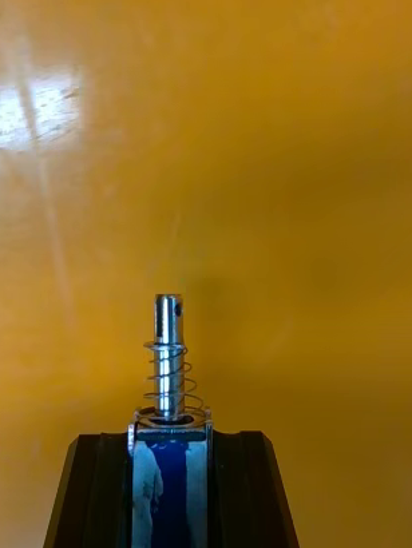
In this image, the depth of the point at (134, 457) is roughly ten centimetres.
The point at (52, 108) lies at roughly twelve centimetres from the camera.
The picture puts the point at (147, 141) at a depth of twelve centimetres.
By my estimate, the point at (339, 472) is fourteen centimetres from the camera.
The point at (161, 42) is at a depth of twelve centimetres.
